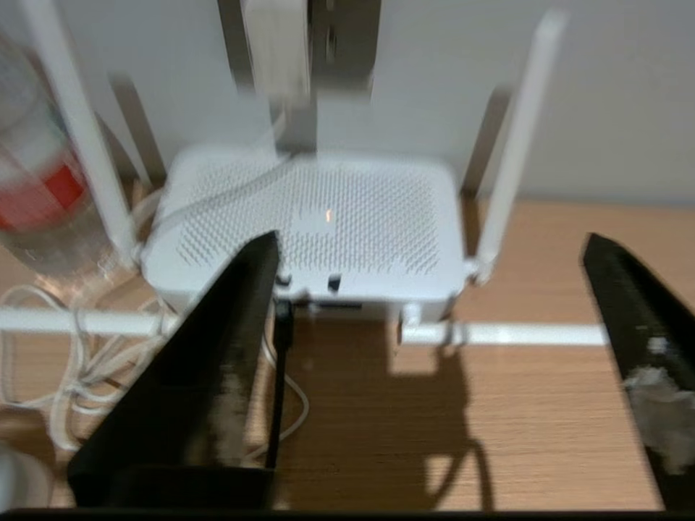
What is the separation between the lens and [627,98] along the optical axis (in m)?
0.340

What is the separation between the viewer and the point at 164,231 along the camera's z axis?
0.370 meters

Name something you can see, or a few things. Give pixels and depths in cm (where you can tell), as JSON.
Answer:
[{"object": "red-labelled bottle", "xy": [17, 188]}, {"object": "black ethernet cable", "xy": [279, 380]}, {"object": "white router", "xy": [305, 216], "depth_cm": 37.8}]

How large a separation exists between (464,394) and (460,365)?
2.2 centimetres

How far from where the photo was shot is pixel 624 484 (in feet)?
0.935

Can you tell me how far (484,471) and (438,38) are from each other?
0.284 meters

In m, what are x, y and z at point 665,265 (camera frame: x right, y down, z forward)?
(0.286, 0.005, 0.394)

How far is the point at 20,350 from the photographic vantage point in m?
0.351

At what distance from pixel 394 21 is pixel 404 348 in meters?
0.222

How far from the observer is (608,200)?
438 millimetres

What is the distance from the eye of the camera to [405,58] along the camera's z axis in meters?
0.316

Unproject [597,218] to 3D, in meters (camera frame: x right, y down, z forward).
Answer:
(0.239, -0.041, 0.427)

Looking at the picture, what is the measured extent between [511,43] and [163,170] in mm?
296

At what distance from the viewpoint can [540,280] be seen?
0.382 m

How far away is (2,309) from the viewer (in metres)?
0.367
